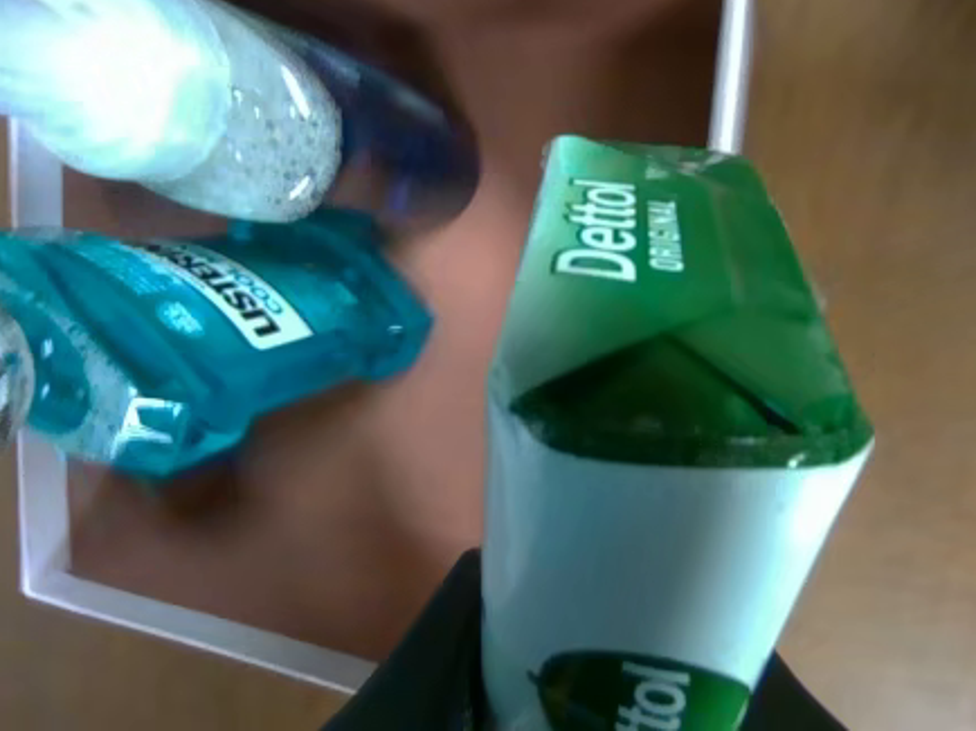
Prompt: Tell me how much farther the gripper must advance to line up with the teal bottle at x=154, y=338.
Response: 7 cm.

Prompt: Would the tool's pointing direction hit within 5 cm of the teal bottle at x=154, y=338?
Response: No.

